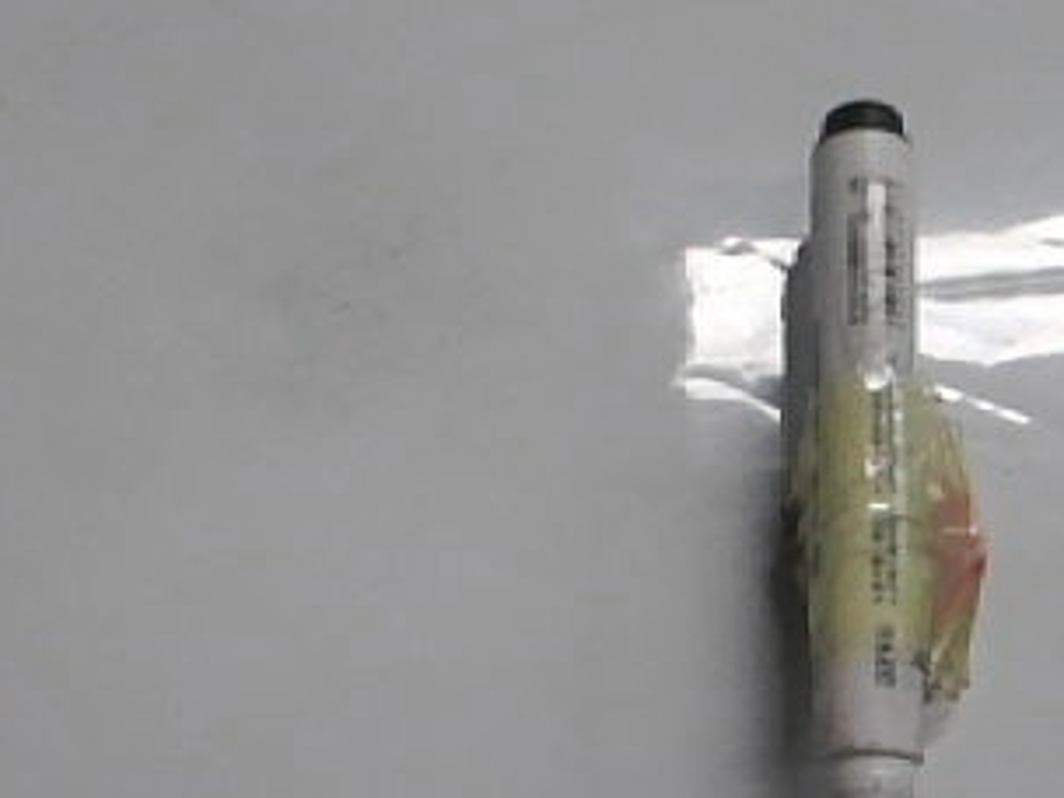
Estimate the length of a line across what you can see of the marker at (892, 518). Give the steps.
Real size ≈ 2.8 cm
Edge pixels: (795, 531), (972, 509)
Apparent size = sqrt((972 - 795)^2 + (531 - 509)^2) = 178 px
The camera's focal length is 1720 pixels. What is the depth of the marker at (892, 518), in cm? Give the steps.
Depth = focal length * real size / apparent size = 1720 * 2.8 / 178 = 27.1 cm
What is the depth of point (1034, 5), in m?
0.33
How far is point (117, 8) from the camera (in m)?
0.32
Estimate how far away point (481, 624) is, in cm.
28.2
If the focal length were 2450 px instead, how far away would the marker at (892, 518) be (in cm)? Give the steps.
Depth = focal length * real size / apparent size = 2450 * 2.8 / 178 = 38.5 cm
